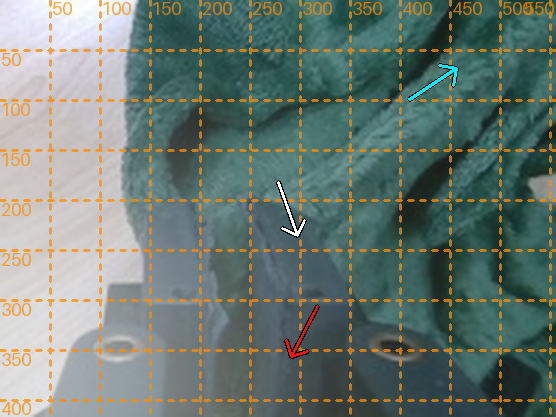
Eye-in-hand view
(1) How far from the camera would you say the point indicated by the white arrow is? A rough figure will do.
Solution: 9 cm.
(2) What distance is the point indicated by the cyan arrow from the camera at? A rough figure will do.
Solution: About 13 cm.
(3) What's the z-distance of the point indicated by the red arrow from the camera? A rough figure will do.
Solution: Roughly 8 cm.
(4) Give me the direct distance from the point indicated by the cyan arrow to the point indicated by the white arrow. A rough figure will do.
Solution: The distance is about 6 cm.
